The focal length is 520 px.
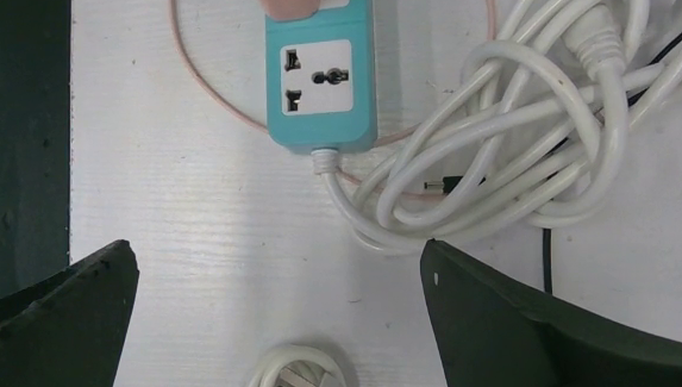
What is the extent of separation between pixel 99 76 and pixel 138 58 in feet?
0.087

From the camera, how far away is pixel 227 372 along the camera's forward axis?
279 millimetres

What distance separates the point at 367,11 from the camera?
239mm

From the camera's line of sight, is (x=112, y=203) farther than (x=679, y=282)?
Yes

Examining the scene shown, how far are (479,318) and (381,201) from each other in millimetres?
132

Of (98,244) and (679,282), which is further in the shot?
(98,244)

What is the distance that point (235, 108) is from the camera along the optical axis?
28.0 centimetres

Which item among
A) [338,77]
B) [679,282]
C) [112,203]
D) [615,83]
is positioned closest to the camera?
[615,83]

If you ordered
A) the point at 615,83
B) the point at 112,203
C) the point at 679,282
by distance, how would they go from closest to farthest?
the point at 615,83, the point at 679,282, the point at 112,203

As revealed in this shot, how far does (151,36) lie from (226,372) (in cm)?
19.5

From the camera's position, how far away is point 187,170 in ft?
0.927

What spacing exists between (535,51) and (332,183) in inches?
4.10

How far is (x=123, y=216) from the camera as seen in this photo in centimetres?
28.6

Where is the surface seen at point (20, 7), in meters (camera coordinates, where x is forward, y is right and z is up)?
(0.294, -0.197, 0.115)

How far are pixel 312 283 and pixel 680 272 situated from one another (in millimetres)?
176

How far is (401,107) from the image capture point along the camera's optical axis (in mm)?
273

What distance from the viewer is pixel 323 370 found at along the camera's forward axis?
0.258 meters

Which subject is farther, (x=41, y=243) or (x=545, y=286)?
(x=41, y=243)

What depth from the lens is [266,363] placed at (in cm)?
25.6

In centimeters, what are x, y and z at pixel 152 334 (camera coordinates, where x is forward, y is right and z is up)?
(28.3, -10.8, -8.0)

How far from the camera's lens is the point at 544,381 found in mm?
85

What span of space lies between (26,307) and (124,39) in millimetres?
238

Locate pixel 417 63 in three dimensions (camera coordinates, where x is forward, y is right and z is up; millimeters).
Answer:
(272, 39, 67)
